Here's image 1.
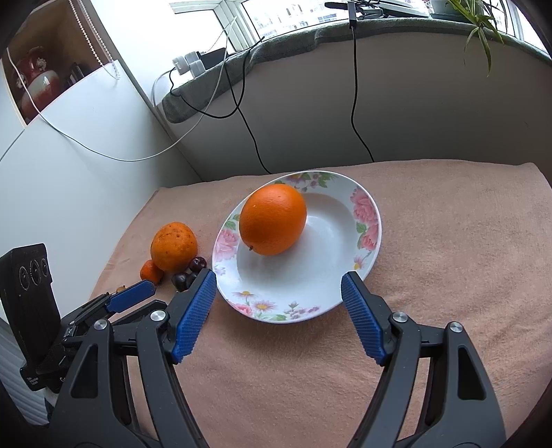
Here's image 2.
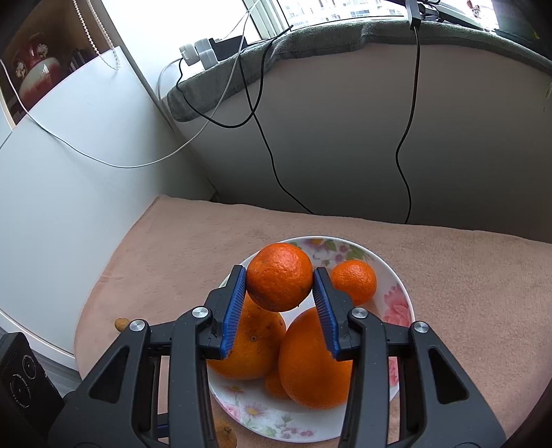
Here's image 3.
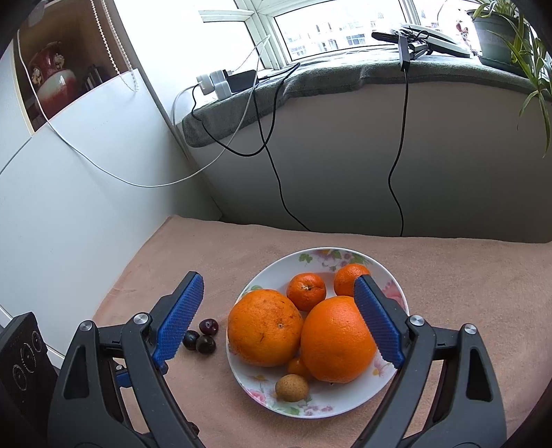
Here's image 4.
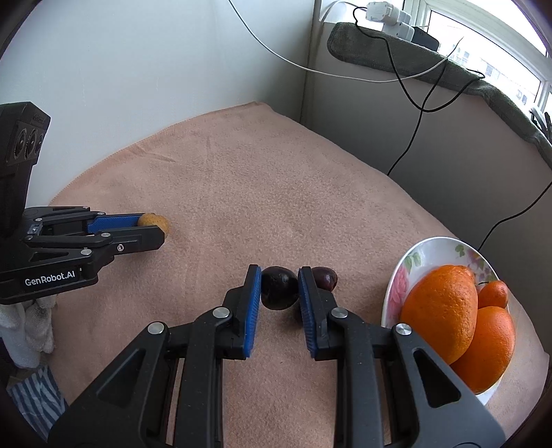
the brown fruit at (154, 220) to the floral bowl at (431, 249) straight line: 240 mm
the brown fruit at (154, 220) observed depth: 152 mm
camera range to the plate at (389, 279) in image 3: 179 mm
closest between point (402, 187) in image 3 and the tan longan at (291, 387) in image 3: The tan longan at (291, 387) in image 3
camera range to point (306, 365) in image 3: 154 mm
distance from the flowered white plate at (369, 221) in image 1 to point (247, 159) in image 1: 399 mm
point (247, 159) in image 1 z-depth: 514 mm
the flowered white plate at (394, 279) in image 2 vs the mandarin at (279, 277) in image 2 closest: The mandarin
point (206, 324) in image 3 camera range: 231 mm
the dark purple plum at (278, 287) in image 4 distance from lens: 121 mm
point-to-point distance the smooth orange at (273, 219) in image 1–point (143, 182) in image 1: 457 mm
